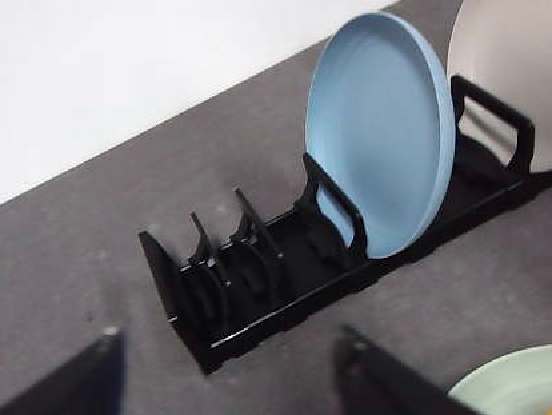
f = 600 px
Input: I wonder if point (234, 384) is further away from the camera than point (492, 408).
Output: yes
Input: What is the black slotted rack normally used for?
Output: Holding dishes upright
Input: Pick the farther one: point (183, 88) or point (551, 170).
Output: point (183, 88)
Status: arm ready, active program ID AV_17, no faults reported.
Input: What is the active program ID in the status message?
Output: AV_17
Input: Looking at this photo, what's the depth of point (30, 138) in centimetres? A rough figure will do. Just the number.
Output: 77
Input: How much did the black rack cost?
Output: Can't tell from the photo
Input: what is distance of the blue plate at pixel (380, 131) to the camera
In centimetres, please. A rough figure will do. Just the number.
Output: 54
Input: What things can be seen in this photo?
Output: A black rack holding a blue plate and a beige plate, part of a pale green dish, a dark grey surface, a white area behind it, and blurry dark gripper fingers.
